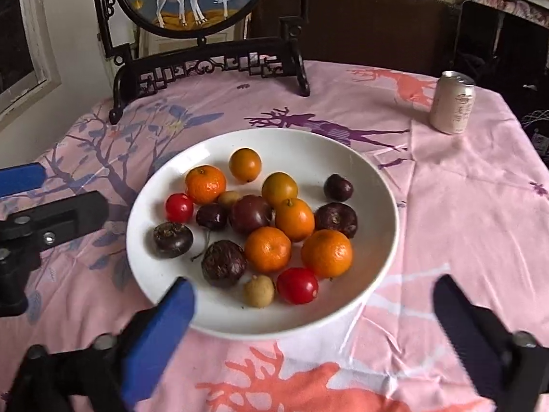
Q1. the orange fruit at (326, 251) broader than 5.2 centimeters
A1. No

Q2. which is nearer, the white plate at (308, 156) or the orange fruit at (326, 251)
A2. orange fruit

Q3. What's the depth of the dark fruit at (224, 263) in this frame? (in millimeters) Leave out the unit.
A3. 221

